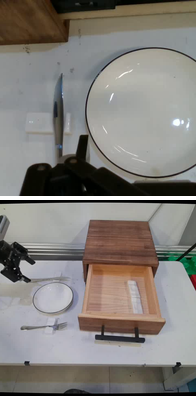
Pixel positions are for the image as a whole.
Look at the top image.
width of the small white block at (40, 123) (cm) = 4.3
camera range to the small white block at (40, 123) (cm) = 37.8
